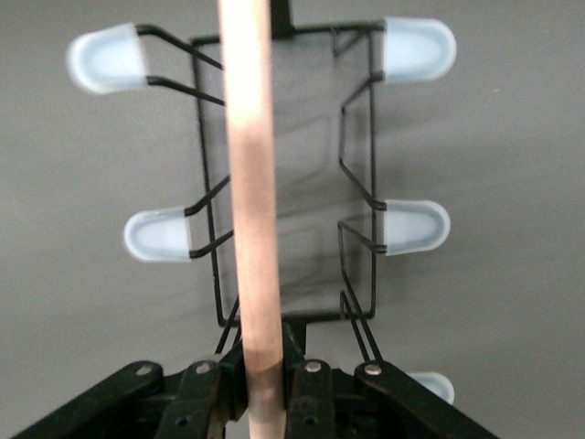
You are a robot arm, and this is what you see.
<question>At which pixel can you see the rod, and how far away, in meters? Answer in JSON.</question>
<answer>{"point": [251, 183], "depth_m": 0.105}</answer>
